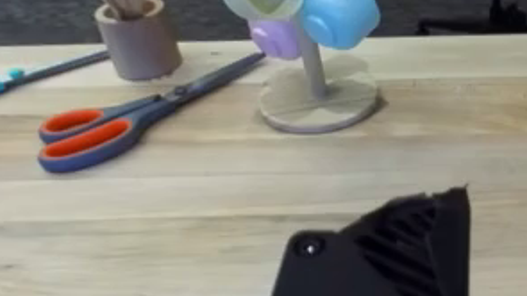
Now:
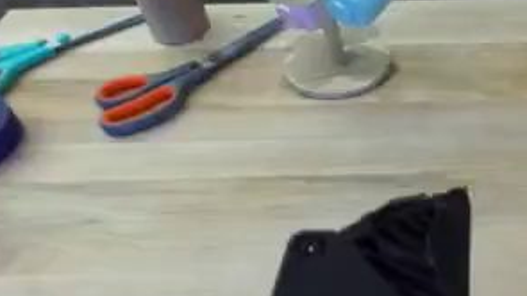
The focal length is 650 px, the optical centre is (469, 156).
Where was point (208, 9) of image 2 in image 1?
[181, 46]
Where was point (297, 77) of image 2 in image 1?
[272, 110]
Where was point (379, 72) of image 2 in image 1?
[365, 105]
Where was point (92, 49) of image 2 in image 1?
[47, 85]
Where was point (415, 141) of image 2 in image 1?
[403, 177]
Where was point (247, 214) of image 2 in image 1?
[198, 258]
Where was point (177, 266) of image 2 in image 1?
out of view
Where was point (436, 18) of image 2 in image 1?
[430, 54]
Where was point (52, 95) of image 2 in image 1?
out of view
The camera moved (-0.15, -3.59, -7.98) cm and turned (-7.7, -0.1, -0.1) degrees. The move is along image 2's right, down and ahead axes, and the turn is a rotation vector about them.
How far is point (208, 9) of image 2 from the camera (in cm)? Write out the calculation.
Match in image 1: (181, 46)
Lens distortion: small
Corrected for the turn = (181, 46) rotated by (7.7, 0.1, 0.1) degrees = (173, -47)
Shift in y = -47 − 9 = -56 px
Pixels from centre = -47 − 156 = -203 px
Depth = (focal length × move down − pixels from centre × move ahead) ÷ shift = (650 × (-3.59) − (-203) × (-7.98)) ÷ (-56) = (-2333.5 − 1619.94) ÷ (-56) = -3953.44 ÷ (-56) = 70.6 cm
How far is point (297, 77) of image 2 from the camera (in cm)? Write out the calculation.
Match in image 1: (272, 110)
Lens distortion: small
Corrected for the turn = (272, 110) rotated by (7.7, 0.1, 0.1) degrees = (270, 21)
Shift in y = 21 − 77 = -56 px
Pixels from centre = 21 − 156 = -135 px
Depth = (focal length × move down − pixels from centre × move ahead) ÷ shift = (650 × (-3.59) − (-135) × (-7.98)) ÷ (-56) = (-2333.5 − 1077.3) ÷ (-56) = -3410.8 ÷ (-56) = 60.9 cm
